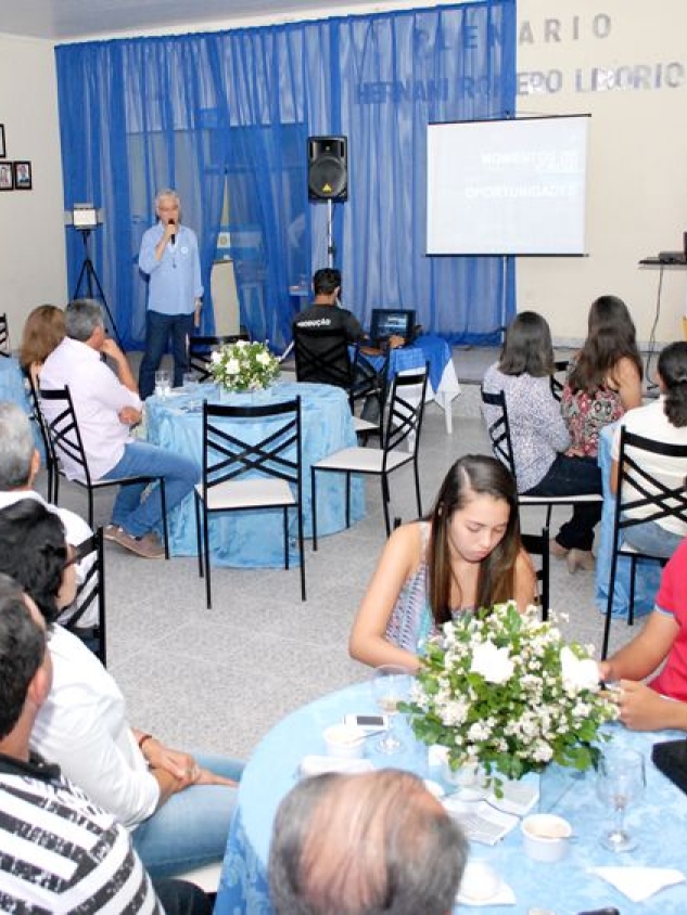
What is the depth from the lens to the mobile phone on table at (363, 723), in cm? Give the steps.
Edge pixels: (344, 723), (388, 722)
True size parallel to the image plane ≈ 9.1 cm
Apparent size = sqrt((388 - 344)^2 + (723 - 722)^2) = 44 px
Focal length ≈ 1140 px
Distance from the camera = focal length * true size / apparent size = 1140 * 9.1 / 44 = 235.8 cm
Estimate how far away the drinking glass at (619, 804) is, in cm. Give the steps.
Edge pixels: (625, 747), (615, 851)
True size parallel to the image plane ≈ 18.0 cm
Apparent size = sqrt((625 - 615)^2 + (851 - 747)^2) = 104 px
Distance from the camera = focal length * true size / apparent size = 1140 * 18.0 / 104 = 197.3 cm
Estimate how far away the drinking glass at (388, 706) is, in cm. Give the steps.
Edge pixels: (389, 667), (390, 754)
True size parallel to the image plane ≈ 18.7 cm
Apparent size = sqrt((390 - 389)^2 + (754 - 667)^2) = 87 px
Distance from the camera = focal length * true size / apparent size = 1140 * 18.7 / 87 = 245.0 cm
